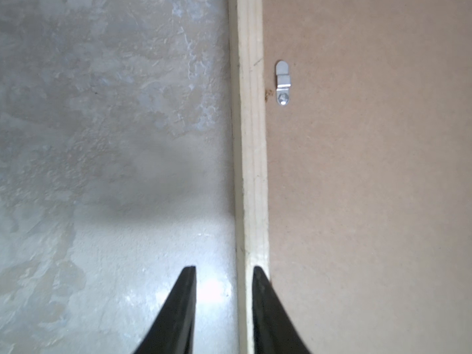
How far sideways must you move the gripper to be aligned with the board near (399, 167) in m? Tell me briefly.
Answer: My estimate is 0.123 metres right.
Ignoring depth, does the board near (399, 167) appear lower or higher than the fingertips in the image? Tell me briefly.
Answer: The board near (399, 167) is higher in the image.
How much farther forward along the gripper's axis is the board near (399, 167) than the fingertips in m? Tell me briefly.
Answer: 0.069 metres forward.
